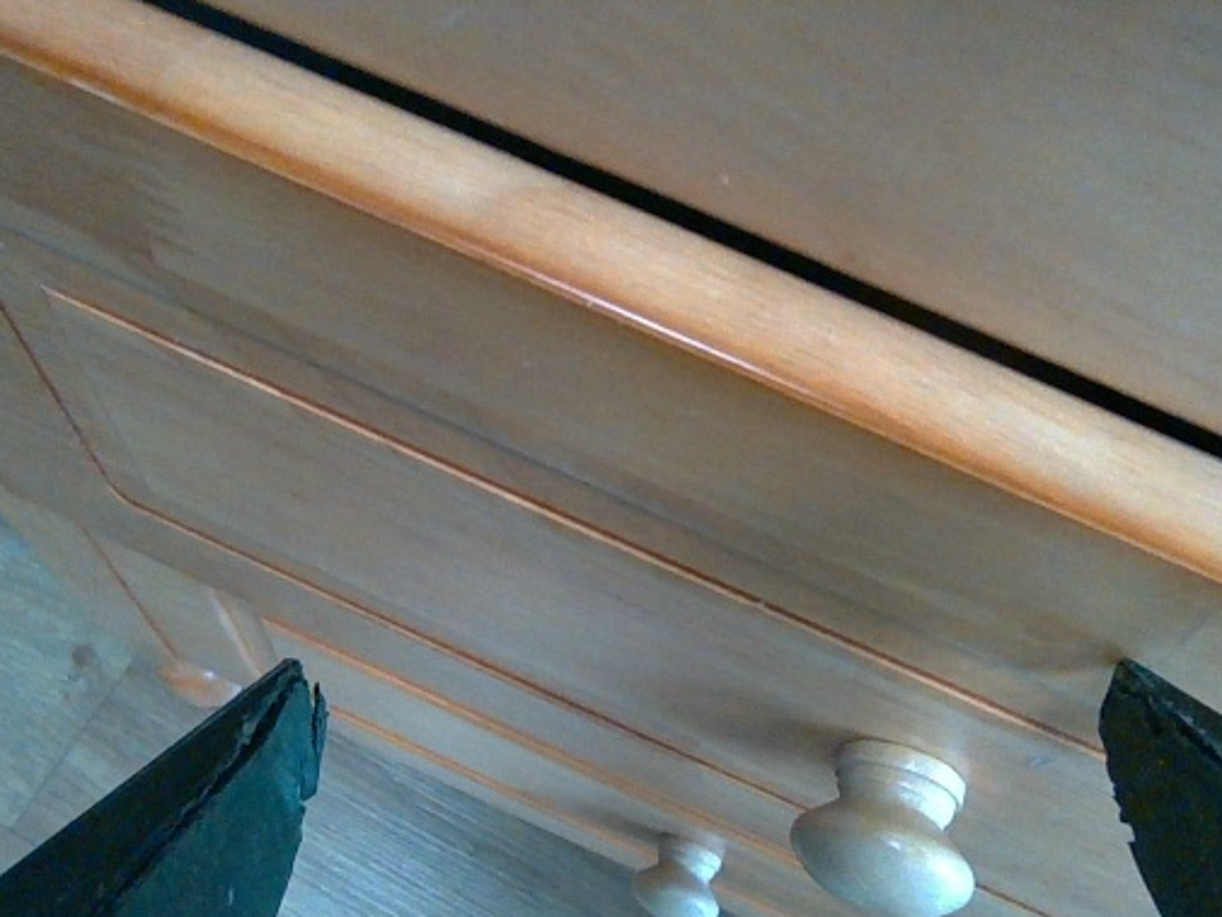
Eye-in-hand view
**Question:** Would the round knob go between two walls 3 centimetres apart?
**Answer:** Yes

